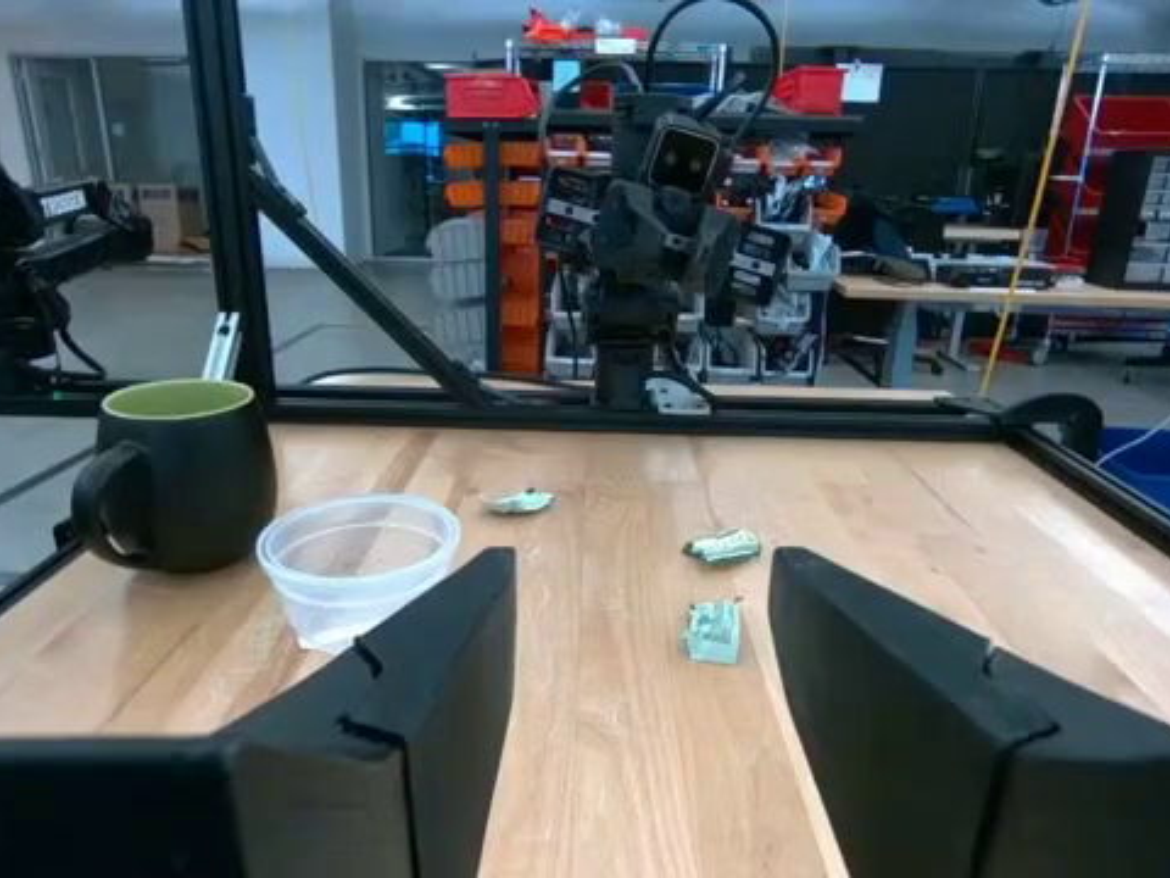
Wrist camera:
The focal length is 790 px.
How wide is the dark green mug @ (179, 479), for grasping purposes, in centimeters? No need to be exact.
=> About 11 centimeters
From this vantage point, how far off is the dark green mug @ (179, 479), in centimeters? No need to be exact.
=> About 44 centimeters
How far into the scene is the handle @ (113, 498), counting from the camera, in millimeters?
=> About 420 millimeters
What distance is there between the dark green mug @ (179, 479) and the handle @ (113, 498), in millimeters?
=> About 34 millimeters
